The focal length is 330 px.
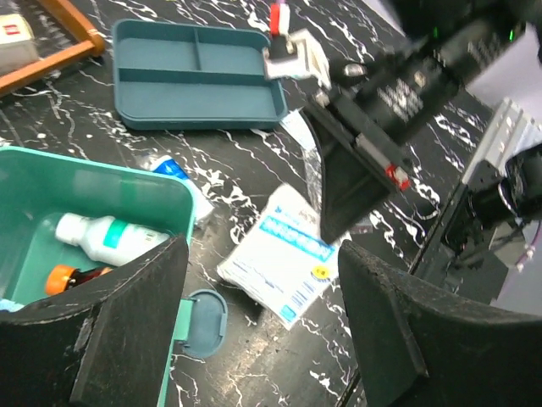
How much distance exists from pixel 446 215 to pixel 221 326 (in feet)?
1.340

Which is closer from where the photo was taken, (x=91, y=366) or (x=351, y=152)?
(x=91, y=366)

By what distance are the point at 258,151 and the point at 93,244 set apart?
9.16 inches

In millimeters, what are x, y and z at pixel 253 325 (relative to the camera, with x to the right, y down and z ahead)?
(-12, 131, 364)

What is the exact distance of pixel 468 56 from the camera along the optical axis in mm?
216

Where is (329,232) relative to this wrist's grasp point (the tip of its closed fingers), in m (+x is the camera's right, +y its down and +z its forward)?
(0.059, 0.005, 0.143)

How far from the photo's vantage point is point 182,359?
1.091ft

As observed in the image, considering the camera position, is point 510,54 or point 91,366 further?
point 510,54

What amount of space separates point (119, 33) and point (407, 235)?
478mm

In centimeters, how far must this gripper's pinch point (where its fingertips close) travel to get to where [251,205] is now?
26.7

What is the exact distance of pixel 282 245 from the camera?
0.304 metres

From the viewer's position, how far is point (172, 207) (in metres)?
0.307

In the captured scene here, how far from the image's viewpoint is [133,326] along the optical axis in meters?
0.092

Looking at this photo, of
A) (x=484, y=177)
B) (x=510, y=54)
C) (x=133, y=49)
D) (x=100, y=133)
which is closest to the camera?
(x=100, y=133)

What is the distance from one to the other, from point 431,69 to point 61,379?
256 mm

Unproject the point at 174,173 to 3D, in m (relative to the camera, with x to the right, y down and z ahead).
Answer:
(-0.100, -0.036, 0.366)

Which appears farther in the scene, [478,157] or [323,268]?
[478,157]

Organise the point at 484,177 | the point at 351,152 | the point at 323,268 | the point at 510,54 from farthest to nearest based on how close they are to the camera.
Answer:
1. the point at 510,54
2. the point at 484,177
3. the point at 323,268
4. the point at 351,152

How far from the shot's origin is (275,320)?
14.67 inches

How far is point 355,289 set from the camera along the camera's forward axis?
121 mm

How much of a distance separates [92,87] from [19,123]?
0.299 ft

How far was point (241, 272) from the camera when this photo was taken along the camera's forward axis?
1.028ft

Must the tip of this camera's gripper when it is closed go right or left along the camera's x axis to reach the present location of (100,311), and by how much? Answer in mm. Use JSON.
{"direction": "left", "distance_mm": 35}

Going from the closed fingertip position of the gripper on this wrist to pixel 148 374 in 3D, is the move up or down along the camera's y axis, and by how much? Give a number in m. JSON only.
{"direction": "down", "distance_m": 0.034}

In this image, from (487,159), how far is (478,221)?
0.149 meters

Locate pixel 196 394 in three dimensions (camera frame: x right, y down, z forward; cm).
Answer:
(-6.7, 18.6, 32.5)

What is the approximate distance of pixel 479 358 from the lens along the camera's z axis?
0.051 meters
